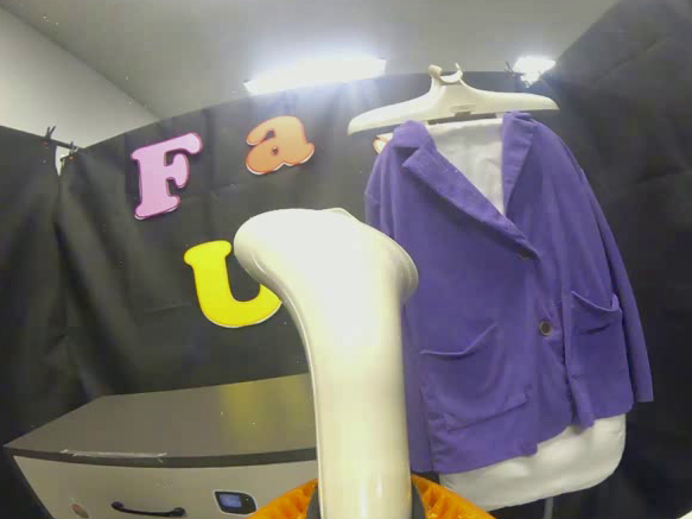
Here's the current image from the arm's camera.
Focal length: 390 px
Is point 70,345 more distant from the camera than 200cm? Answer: No.
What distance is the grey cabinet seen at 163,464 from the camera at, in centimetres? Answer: Around 33.1cm.
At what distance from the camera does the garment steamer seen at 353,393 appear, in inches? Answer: Around 4.8in.
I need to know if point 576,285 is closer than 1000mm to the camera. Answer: Yes.
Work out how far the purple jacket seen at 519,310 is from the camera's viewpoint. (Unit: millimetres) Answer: Around 508mm.
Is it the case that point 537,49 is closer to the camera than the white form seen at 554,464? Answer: No.
